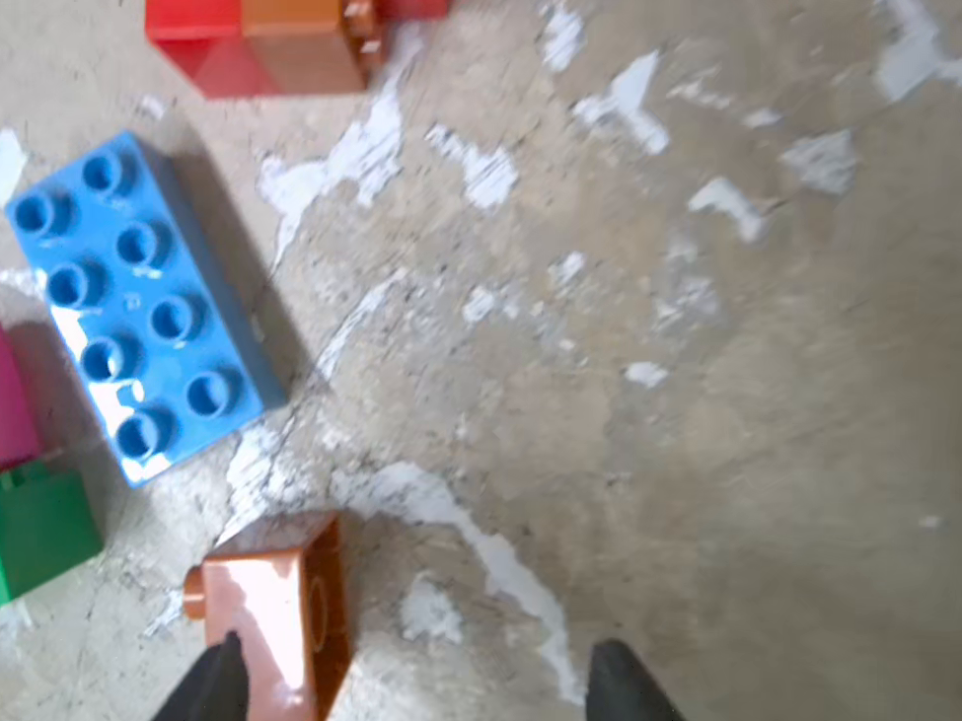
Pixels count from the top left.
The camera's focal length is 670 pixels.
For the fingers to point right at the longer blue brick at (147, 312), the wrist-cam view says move up.
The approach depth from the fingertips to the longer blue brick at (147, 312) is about 0.060 m.
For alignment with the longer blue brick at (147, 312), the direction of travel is left.
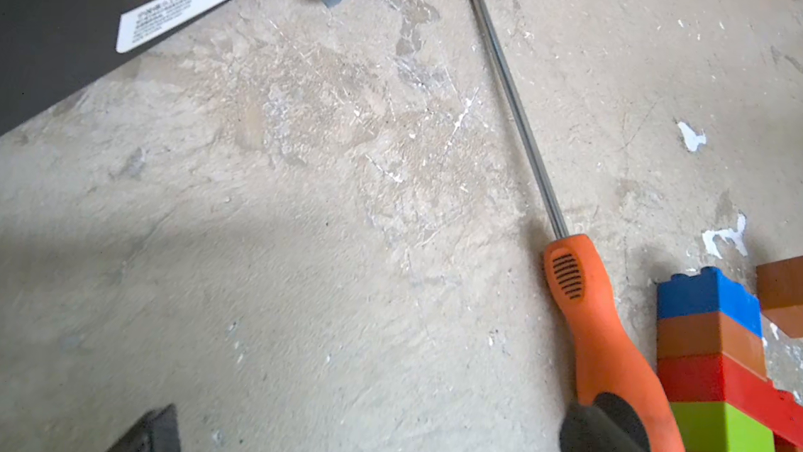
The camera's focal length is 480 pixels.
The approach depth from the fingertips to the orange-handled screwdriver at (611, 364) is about 0.073 m.
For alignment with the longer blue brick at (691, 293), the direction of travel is right.
